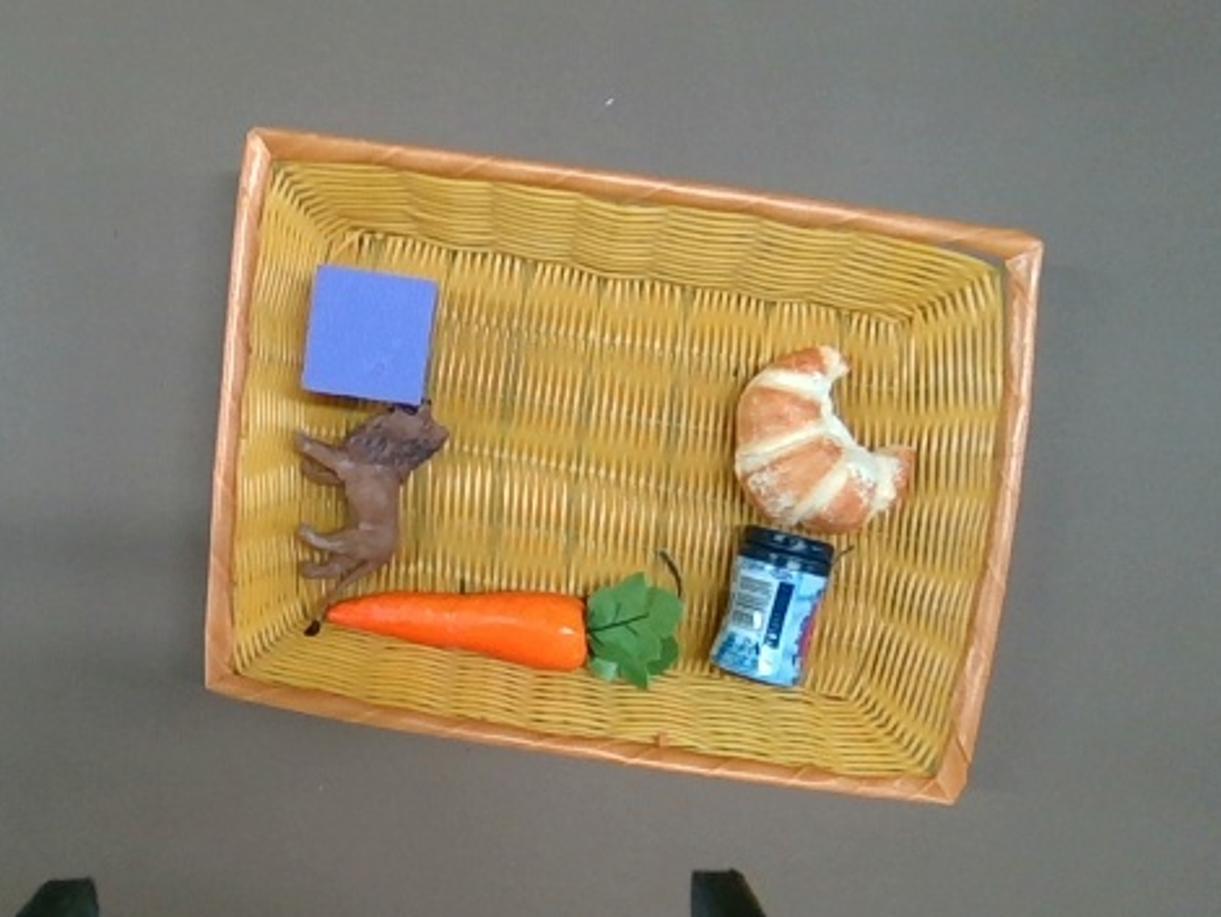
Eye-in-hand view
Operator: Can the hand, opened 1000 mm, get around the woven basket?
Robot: Yes
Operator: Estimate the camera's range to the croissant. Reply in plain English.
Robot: Roughly 502 mm.
